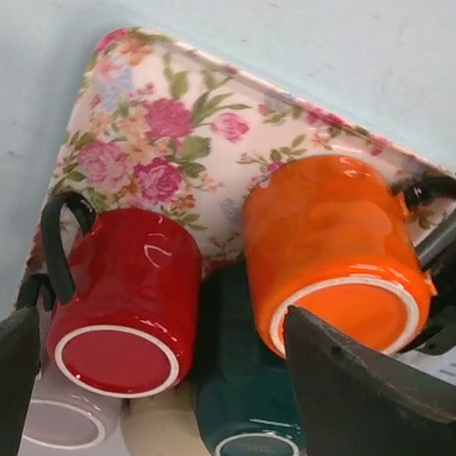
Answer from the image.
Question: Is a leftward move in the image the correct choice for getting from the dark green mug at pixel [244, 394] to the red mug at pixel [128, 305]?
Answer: yes

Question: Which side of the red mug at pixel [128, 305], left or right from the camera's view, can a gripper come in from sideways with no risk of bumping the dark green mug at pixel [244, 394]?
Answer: left

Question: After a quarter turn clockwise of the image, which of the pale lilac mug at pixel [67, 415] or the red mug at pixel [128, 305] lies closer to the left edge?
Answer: the pale lilac mug

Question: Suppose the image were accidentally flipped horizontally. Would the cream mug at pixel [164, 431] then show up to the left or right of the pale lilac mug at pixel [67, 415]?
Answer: left

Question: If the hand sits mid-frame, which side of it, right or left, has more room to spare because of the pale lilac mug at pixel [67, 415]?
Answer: right

